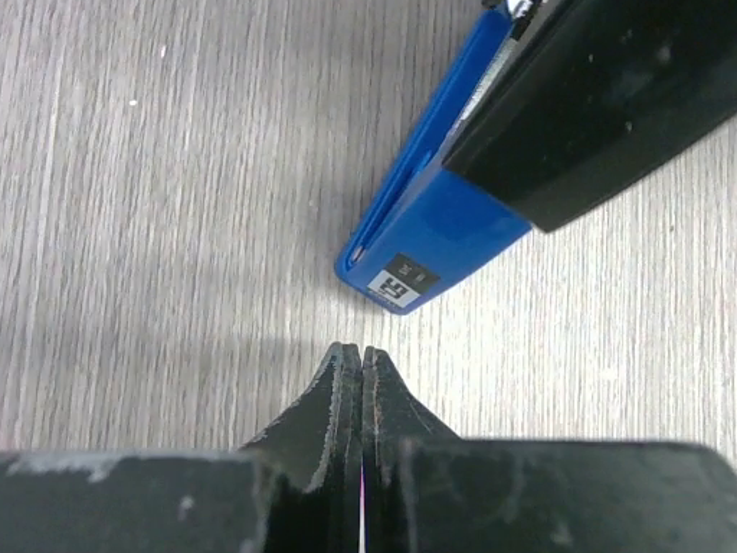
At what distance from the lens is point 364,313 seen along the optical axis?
20.4cm

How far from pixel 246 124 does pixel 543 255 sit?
12.2 centimetres

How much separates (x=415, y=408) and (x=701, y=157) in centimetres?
20.8

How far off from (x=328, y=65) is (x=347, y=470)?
174mm

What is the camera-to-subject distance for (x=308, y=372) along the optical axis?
198 mm

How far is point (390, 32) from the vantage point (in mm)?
219

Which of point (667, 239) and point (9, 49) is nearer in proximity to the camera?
point (9, 49)

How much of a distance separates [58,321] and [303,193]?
0.092 metres

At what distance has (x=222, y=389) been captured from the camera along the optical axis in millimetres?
192

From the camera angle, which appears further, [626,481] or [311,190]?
[311,190]

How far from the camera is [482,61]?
21.1cm

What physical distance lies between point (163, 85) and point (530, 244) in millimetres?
147

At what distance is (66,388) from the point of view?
0.183 metres

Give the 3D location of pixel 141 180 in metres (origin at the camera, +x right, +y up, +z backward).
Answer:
(-0.078, 0.033, -0.195)

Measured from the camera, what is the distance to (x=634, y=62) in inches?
2.99

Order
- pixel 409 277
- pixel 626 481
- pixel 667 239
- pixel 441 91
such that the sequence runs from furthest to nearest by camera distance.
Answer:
pixel 667 239 > pixel 441 91 > pixel 409 277 > pixel 626 481

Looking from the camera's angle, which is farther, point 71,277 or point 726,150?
point 726,150

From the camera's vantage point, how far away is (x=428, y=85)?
0.220m

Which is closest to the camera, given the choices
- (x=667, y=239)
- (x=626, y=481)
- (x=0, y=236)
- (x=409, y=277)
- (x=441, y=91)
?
(x=626, y=481)

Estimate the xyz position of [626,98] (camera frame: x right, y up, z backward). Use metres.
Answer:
(0.037, 0.025, -0.080)

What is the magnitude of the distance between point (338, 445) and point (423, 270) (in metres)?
0.075

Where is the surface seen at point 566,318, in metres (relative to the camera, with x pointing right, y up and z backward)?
(0.077, -0.017, -0.219)

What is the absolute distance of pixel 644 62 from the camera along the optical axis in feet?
0.247
